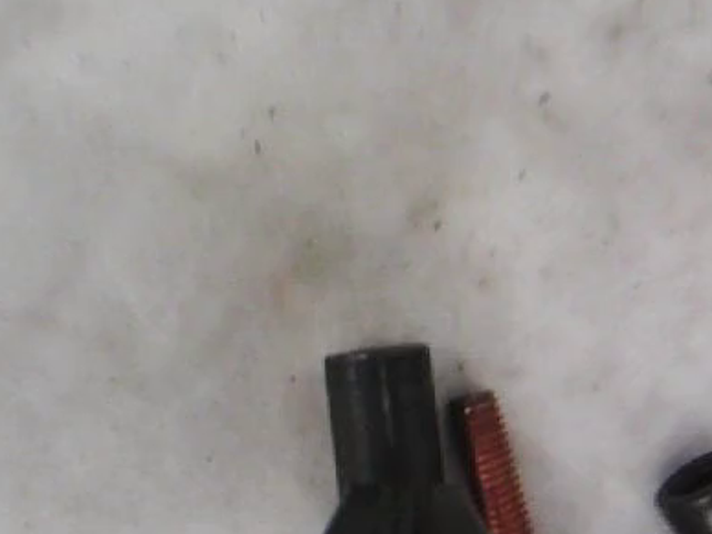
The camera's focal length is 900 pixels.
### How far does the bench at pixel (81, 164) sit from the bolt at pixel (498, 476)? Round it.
~9 cm

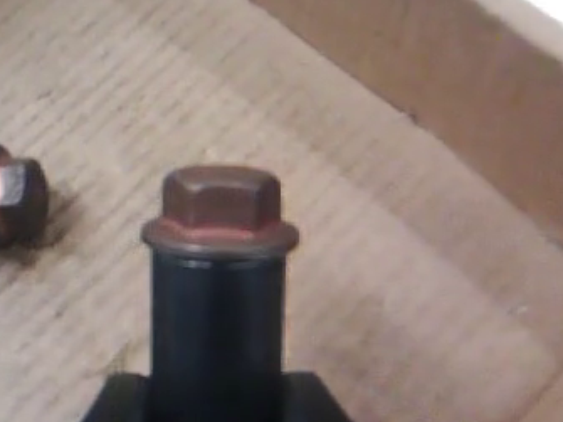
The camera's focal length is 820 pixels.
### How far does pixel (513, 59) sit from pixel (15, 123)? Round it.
~10 cm

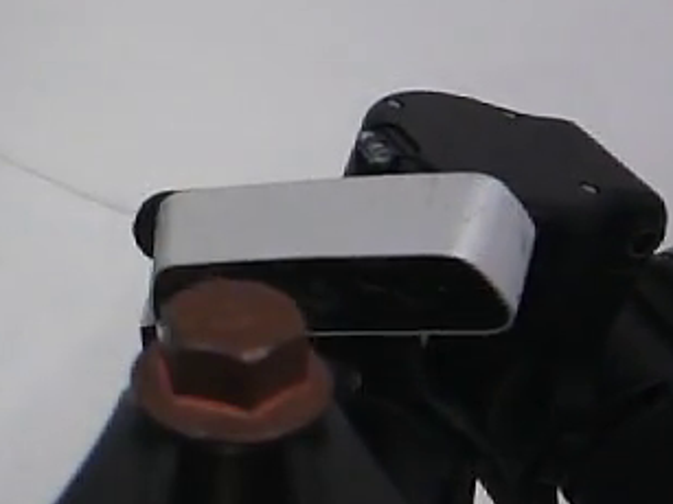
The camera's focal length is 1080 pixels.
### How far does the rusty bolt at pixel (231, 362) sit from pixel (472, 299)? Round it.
~12 cm

